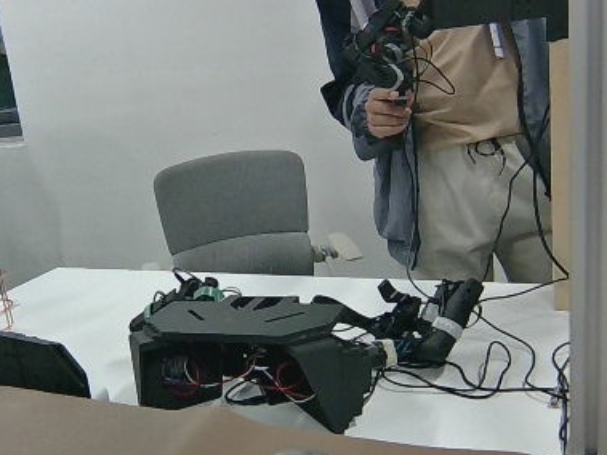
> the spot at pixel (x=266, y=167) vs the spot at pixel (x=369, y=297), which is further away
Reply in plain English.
I think the spot at pixel (x=266, y=167).
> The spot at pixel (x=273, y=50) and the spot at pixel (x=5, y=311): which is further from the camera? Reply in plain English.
The spot at pixel (x=273, y=50) sits farther back.
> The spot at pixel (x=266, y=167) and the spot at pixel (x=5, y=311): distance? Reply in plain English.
That's roughly 97 cm.
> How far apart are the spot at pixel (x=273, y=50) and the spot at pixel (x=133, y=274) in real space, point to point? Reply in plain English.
133 cm or so.
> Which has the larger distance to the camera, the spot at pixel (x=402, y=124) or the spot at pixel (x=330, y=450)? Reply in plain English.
The spot at pixel (x=402, y=124) is further away.
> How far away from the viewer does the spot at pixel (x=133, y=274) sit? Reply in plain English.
156 cm or so.
